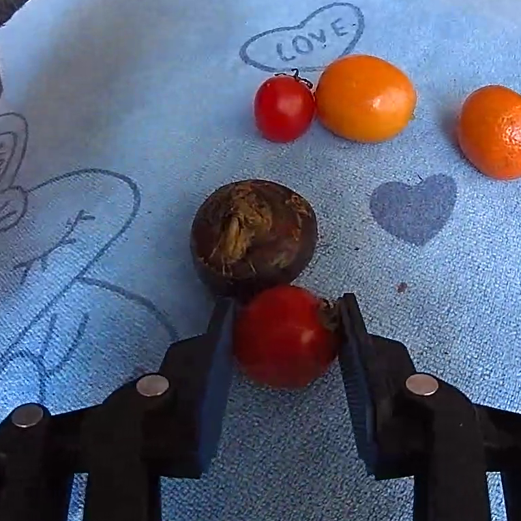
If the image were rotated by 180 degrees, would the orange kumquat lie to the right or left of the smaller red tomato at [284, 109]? Left.
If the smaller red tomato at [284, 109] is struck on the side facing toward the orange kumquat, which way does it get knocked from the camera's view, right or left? Left.
